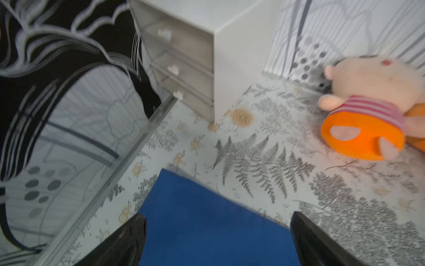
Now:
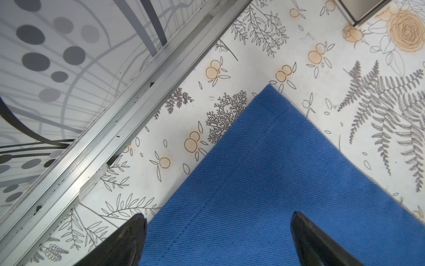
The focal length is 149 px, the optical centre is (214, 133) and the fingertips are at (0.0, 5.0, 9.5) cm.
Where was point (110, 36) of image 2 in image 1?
[76, 168]
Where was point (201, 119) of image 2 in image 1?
[130, 199]
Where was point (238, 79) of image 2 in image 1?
[151, 169]
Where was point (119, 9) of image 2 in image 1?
[82, 154]
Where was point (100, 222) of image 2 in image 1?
out of view
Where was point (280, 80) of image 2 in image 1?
[176, 162]
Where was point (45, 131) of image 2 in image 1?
[26, 239]
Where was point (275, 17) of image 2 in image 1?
[170, 131]
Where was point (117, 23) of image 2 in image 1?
[81, 160]
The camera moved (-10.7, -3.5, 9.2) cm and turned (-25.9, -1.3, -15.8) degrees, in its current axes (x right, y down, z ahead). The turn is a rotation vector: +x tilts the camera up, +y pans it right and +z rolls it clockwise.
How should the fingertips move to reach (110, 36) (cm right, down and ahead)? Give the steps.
Match in image 1: (76, 168)
Lens distortion: small
Corrected for the turn = (76, 168) rotated by (25.9, 1.3, 15.8) degrees = (80, 60)
Parallax in x = 80 - 110 = -30 px
Pixels from centre = 80 - 214 = -134 px
Depth = (focal length · move right - pixels from centre · move ahead) / parallax = (149 · (-10.7) - (-134) · 9.2) / (-30) = (-1594.3 - (-1232.8)) / (-30) = -361.5 / (-30) = 12.1 cm
Right of the camera ≈ -8.5 cm
Down from the camera ≈ -7.4 cm
From the fingertips = (right, down, depth) - fingertips = (-8.5, -7.4, 12.1) - (0.0, 5.0, 9.5) = (-8.5, -12.4, 2.6) cm
Is that point where the fingertips would close? no
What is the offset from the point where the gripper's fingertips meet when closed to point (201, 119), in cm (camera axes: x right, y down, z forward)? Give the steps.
Match in image 1: (130, 199)
Lens distortion: small
Corrected for the turn = (130, 199) rotated by (25.9, 1.3, 15.8) degrees = (134, 106)
Parallax in x = 134 - 201 = -67 px
Pixels from centre = 134 - 214 = -80 px
Depth = (focal length · move right - pixels from centre · move ahead) / parallax = (149 · (-10.7) - (-80) · 9.2) / (-67) = (-1594.3 - (-736)) / (-67) = -858.3 / (-67) = 12.8 cm
Right of the camera = (x - centre x) · depth / focal length = (201 - 214) · 12.8 / 149 = -1.1 cm
Down from the camera = (y - centre y) · depth / focal length = (119 - 133) · 12.8 / 149 = -1.2 cm
From the fingertips = (right, down, depth) - fingertips = (-1.1, -1.2, 12.8) - (0.0, 5.0, 9.5) = (-1.1, -6.2, 3.3) cm
Is that point where the fingertips would close? no
